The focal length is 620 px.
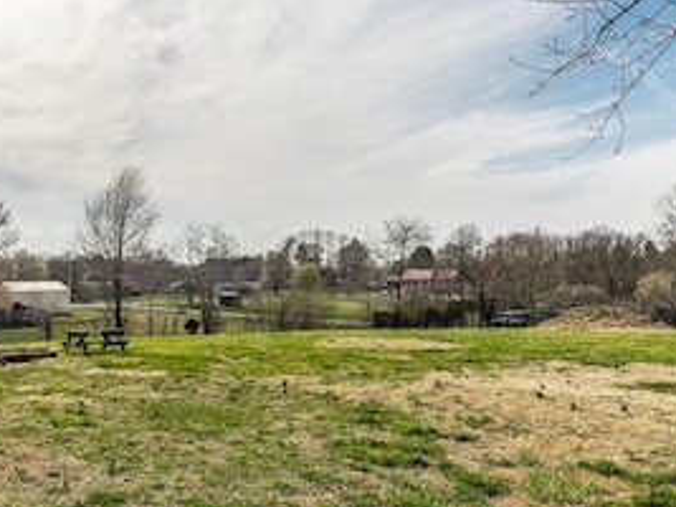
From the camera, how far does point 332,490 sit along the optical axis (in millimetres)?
5839

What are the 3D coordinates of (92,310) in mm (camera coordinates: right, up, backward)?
(-22045, -5229, -51673)

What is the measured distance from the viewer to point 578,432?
879 centimetres

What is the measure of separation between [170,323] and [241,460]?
32578 millimetres

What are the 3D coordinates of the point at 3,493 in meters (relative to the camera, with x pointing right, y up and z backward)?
(-3.02, -2.19, -4.99)

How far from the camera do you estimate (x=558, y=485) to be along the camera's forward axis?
21.2ft

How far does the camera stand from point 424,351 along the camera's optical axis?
18458mm

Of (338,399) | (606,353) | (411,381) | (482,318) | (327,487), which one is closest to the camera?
(327,487)

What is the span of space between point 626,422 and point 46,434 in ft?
25.4

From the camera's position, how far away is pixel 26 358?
14.1m

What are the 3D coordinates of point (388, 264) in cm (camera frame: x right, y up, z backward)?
(379, -132, -6066)

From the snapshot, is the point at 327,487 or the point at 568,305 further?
the point at 568,305

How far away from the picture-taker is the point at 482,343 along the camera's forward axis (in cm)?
2099

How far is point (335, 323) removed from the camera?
36716 millimetres

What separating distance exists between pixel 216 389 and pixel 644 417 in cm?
639

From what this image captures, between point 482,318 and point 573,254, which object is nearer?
point 482,318

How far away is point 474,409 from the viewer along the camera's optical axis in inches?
397

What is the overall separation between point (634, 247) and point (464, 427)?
5250 centimetres

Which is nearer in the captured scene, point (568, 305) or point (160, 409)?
point (160, 409)

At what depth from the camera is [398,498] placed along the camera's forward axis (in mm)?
5710

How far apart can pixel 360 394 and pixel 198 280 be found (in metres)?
33.6

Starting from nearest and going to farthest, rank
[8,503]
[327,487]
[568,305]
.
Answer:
[8,503], [327,487], [568,305]

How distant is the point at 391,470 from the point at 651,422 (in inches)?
184
